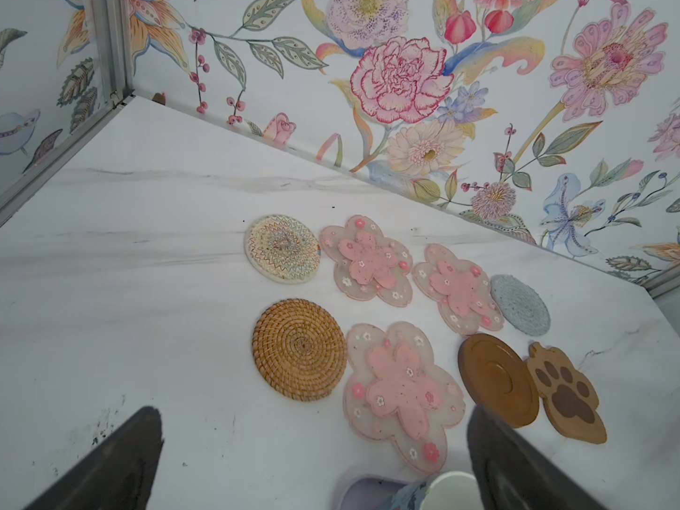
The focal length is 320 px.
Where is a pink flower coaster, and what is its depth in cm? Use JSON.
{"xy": [402, 395], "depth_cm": 35.6}
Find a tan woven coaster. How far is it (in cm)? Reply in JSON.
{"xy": [298, 338], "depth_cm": 35.3}
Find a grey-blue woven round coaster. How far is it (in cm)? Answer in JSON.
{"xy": [521, 305], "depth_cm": 51.8}
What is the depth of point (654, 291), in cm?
73.8
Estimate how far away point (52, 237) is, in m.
0.330
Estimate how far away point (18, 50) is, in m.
0.361
